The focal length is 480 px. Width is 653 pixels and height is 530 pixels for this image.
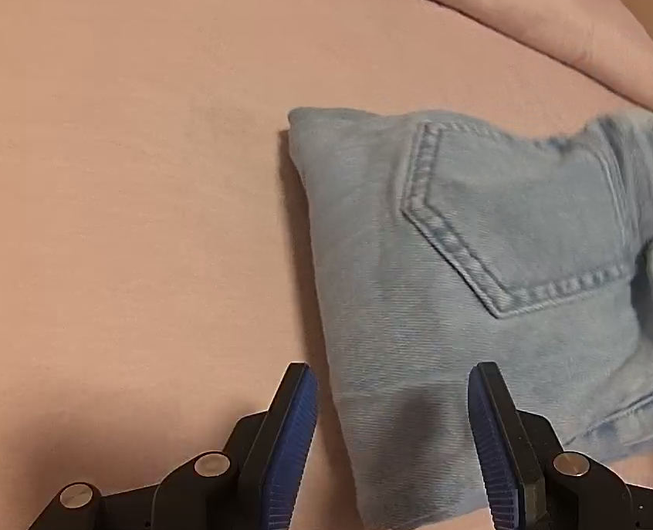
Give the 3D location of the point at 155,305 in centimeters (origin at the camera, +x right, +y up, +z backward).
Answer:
(-6.6, -1.5, -17.5)

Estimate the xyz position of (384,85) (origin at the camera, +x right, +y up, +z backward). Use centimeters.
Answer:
(4.0, 13.2, -33.1)

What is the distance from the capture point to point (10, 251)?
16.4 centimetres

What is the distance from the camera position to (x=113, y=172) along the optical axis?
0.203 meters

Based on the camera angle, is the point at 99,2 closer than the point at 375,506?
No

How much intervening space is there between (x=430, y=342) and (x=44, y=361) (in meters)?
0.137

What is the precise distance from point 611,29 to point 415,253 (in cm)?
63.2

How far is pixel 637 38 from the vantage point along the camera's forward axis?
607 millimetres

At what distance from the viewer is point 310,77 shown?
301 millimetres

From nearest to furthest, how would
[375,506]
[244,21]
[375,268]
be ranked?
[375,506] < [375,268] < [244,21]

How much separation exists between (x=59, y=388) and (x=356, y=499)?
11.3 centimetres

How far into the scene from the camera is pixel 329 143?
20.5 cm

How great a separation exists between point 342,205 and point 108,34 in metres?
0.199

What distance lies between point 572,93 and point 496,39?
0.376 feet

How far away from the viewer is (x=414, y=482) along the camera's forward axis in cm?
14.0

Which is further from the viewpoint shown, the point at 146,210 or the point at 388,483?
the point at 146,210

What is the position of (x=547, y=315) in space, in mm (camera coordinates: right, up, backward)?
(82, -20, -164)

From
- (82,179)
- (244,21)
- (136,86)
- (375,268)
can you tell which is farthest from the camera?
(244,21)

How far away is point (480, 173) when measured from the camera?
17.9 centimetres

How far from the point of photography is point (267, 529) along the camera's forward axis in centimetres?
7.1

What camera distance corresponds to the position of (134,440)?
145mm

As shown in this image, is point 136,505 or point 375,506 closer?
point 136,505

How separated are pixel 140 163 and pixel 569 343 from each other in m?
0.202
